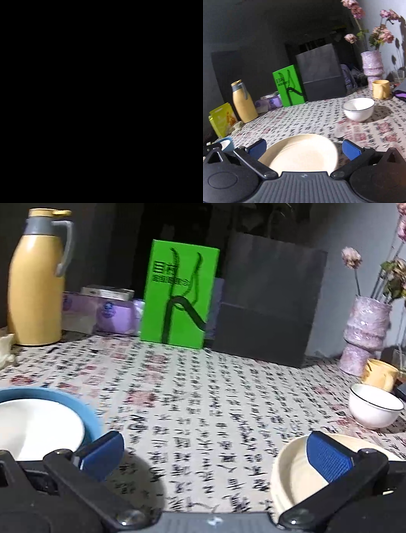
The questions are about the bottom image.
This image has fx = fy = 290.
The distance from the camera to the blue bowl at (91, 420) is 252 mm.
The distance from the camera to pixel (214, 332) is 787 mm.
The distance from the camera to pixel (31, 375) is 454 mm.
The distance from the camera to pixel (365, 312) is 755 mm.
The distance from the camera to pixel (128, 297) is 763 mm.
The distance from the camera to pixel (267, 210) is 3003 mm.
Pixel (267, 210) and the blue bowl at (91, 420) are 3467 mm apart.
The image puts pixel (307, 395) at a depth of 593 mm.
